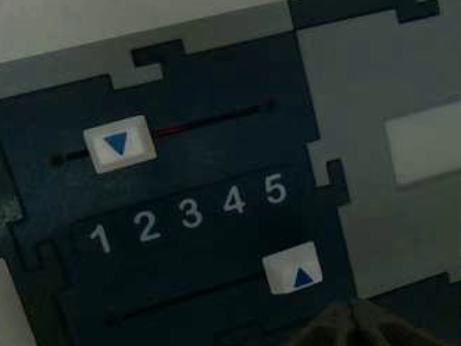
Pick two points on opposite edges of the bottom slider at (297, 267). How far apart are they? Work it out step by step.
True span ≈ 1.8 cm
Edges: (267, 278), (319, 261)
Span in pixels = √((319 − 267)² + (278 − 261)²) = 55 px
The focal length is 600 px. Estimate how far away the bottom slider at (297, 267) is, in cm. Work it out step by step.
Distance = focal length × true span ÷ span in pixels = 600 × 1.8 ÷ 55 = 19.6 cm
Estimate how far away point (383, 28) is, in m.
0.210
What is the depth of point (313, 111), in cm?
20.8
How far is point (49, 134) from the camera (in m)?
0.186
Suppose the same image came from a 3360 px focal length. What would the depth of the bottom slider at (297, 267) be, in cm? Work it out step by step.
Distance = focal length × true span ÷ span in pixels = 3360 × 1.8 ÷ 55 = 110.0 cm
